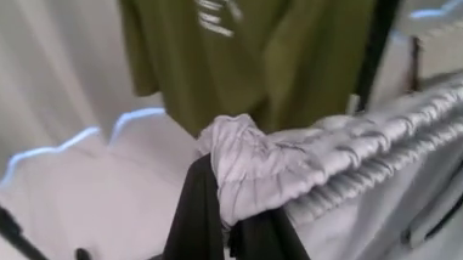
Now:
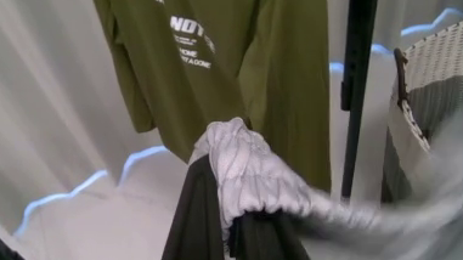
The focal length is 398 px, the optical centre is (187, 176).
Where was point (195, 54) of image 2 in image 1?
[216, 19]
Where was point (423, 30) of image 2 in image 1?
[434, 16]
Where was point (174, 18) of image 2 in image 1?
out of view
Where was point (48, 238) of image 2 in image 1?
[32, 193]
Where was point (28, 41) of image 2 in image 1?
out of view
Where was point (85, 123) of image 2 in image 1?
[80, 77]
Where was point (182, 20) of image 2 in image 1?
out of view
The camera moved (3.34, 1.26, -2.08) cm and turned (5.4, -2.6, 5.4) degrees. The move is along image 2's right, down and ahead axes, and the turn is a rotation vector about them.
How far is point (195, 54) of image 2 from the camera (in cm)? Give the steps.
Same point in image 1: (216, 19)
Lens distortion: small
Corrected for the turn = (216, 19) rotated by (-5.4, 2.6, -5.4) degrees = (220, 58)
Disparity in x = 220 - 195 = 25 px
Pixels from centre = 220 - 187 = 33 px
Depth = (focal length * move right - pixels from centre * move ahead) / disparity = (398 * 3.34 - 33 * (-2.08)) / 25 = (1329.32 - (-68.64)) / 25 = 1397.96 / 25 = 55.9 cm
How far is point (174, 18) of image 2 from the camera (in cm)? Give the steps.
Same point in image 1: out of view, so can't triangulate
Estimated depth ~ 53.8 cm
